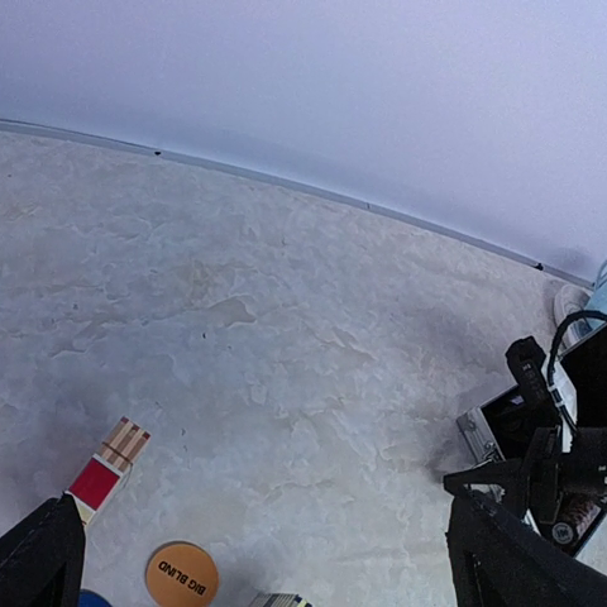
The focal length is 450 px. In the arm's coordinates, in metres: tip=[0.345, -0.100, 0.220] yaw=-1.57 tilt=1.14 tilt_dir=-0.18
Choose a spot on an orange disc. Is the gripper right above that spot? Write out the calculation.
Orange disc: at (182, 574)
Where the gripper would land: (150, 567)
Error right in the image ≈ 0.022 m
Error up in the image ≈ -0.004 m
Image right, in the arm's axes = (cos(yaw), sin(yaw)) = (cos(-1.57), sin(-1.57)) = (0.001, -1.000)
Image up, in the arm's axes = (-sin(yaw), cos(yaw)) = (1.000, 0.001)
Move = error right * image right + error up * image up = 0.022 * (0.001, -1.000) + (-0.004) * (1.000, 0.001) = (-0.004, -0.022) m
Goal = tip + move = (0.345, -0.100) + (-0.004, -0.022) = (0.341, -0.122) m
Length of the move = sqrt((-0.004)^2 + (-0.022)^2) = 0.022 m
Lined up (within 0.02 m)? 0.022 >= 0.02, so no
